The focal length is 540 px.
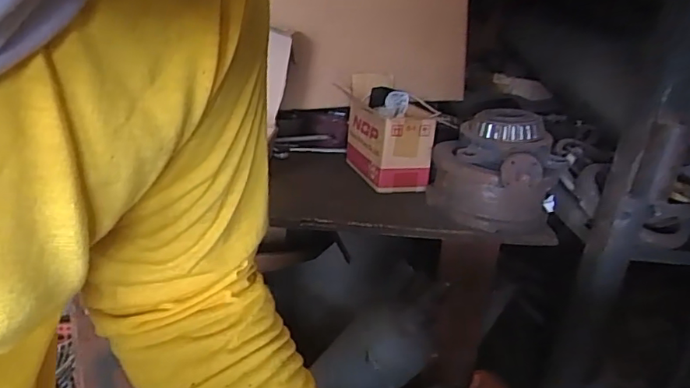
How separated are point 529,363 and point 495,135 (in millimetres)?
572

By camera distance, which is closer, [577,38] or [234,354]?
[234,354]

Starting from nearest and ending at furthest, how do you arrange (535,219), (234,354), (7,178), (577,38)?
(7,178), (234,354), (535,219), (577,38)

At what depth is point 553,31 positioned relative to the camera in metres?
1.49

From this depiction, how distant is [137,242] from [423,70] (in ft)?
3.16

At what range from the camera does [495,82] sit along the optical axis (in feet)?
5.13

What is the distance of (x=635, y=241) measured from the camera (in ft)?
2.57

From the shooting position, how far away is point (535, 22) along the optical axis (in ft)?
5.12

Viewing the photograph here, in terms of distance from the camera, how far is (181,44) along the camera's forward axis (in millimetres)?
212

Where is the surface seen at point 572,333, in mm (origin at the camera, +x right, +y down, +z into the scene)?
(432, 266, 1031)

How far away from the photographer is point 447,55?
3.830 ft

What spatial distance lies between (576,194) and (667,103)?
24.5cm

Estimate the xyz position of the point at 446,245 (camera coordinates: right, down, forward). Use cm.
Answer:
(18.0, 9.2, 96.0)

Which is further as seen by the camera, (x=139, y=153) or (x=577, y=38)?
(x=577, y=38)

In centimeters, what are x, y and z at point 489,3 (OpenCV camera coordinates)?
(39.9, -52.5, 149.6)

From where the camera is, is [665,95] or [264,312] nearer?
[264,312]

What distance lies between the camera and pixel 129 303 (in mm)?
327

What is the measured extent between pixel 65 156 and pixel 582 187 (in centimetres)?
89.1

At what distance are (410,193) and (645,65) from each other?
1.429 feet

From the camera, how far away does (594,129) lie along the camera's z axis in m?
1.10

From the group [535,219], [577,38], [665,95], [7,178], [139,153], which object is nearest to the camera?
[7,178]

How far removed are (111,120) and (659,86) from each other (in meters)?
0.77

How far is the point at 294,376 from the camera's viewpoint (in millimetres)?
345
